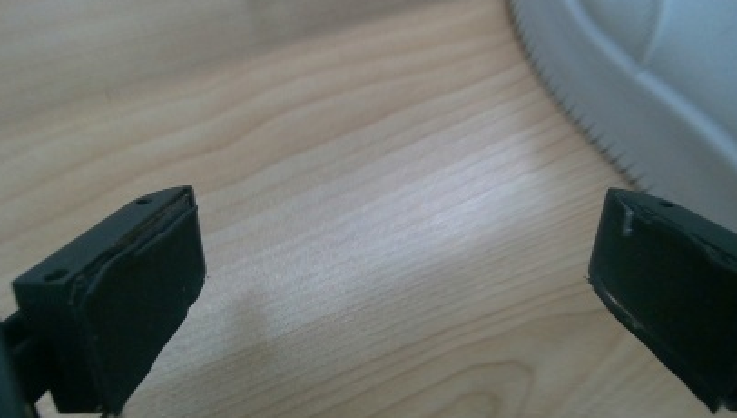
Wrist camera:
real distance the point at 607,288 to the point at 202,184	12 centimeters
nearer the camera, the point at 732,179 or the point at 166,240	The point at 166,240
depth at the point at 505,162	15 centimeters
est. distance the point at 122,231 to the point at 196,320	6 centimeters
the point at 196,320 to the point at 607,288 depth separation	4 centimeters
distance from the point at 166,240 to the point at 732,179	15 centimeters
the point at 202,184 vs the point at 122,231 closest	The point at 122,231
